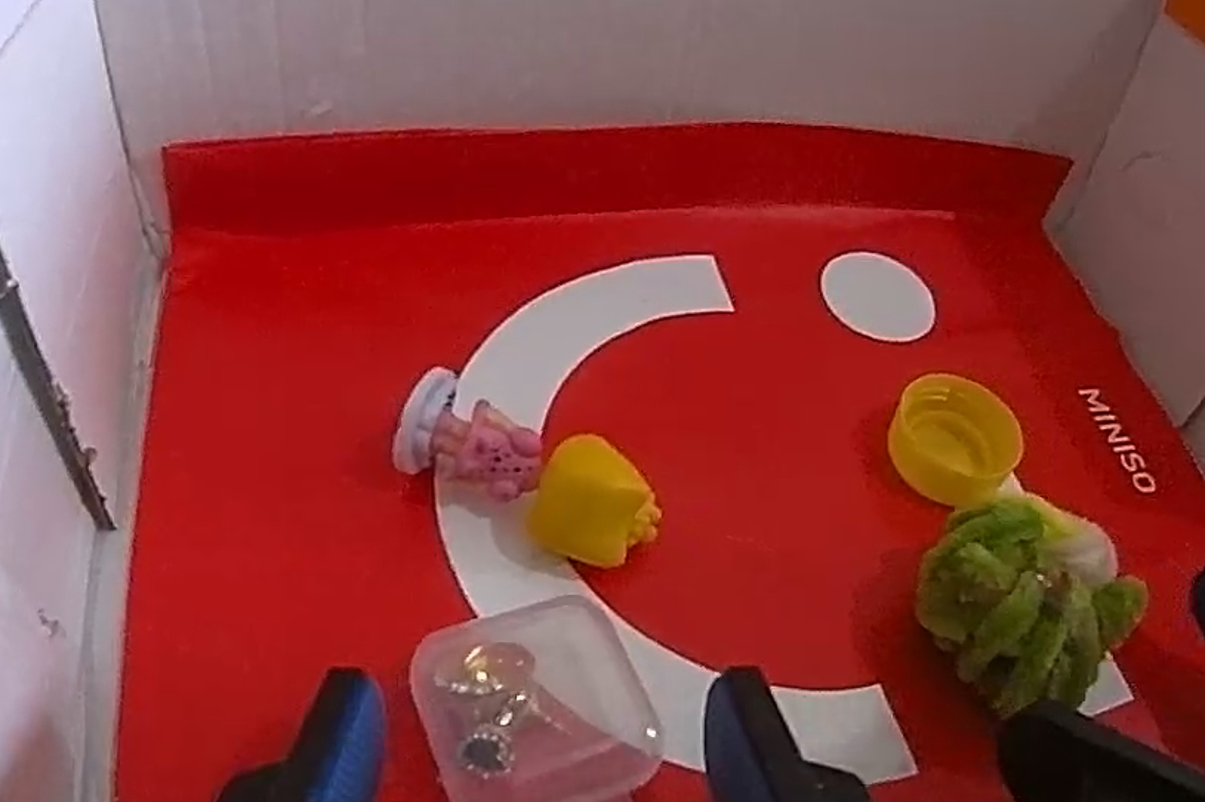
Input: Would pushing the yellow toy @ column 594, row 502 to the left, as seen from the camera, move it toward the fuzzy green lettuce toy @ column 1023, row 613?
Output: no
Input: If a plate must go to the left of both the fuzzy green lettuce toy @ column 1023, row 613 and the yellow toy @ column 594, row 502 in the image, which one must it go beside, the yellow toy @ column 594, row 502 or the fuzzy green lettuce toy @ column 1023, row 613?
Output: the yellow toy
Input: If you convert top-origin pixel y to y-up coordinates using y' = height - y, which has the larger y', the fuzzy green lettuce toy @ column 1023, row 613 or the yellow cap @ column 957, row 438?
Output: the yellow cap
